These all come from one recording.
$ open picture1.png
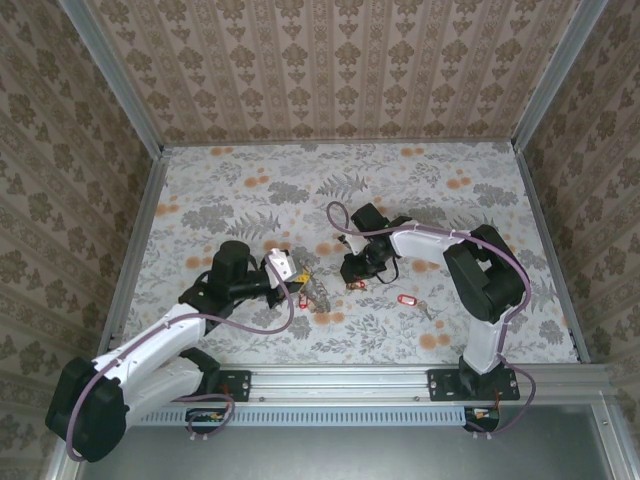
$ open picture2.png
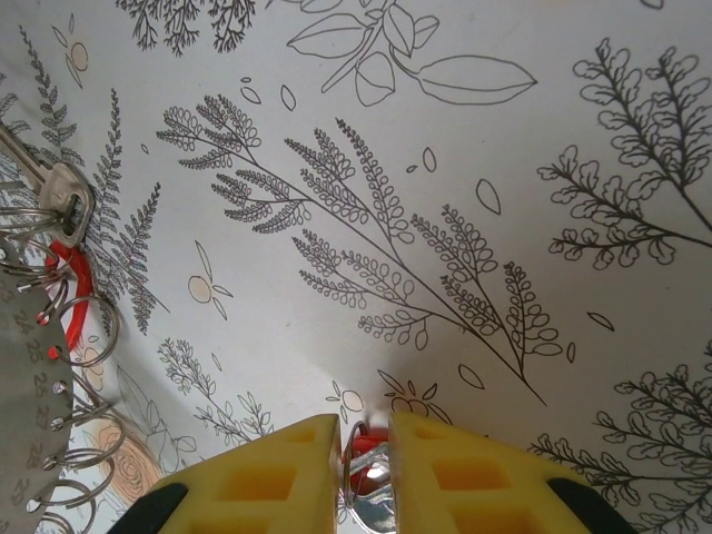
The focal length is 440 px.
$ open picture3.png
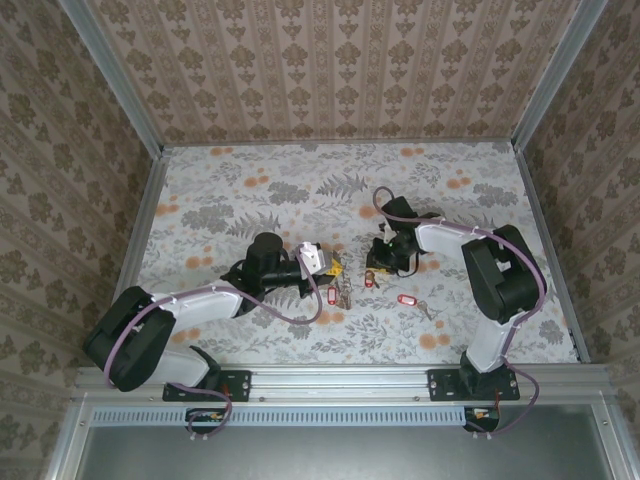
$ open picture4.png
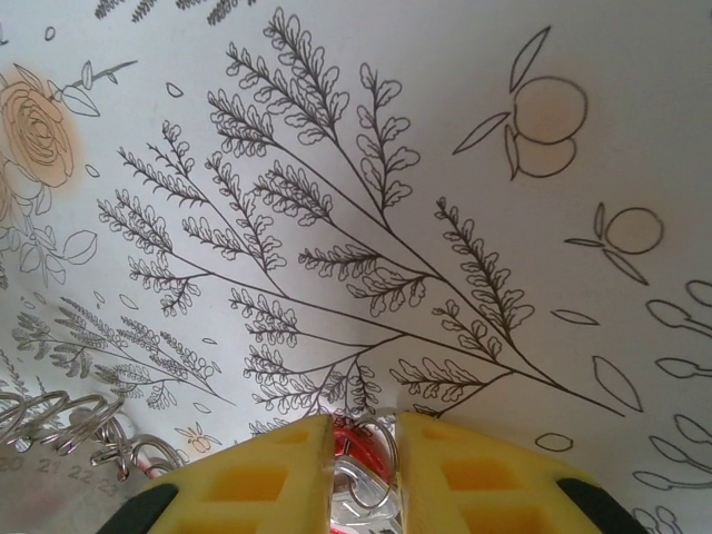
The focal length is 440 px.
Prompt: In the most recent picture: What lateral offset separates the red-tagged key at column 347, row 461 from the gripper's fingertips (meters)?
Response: Compared with the fingertips, the red-tagged key at column 347, row 461 sits off to the side by 0.004 metres to the left.

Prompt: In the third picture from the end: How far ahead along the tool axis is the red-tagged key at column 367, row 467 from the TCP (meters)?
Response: Looking down the gripper's axis, the fingertips are behind the red-tagged key at column 367, row 467 by 0.006 metres.

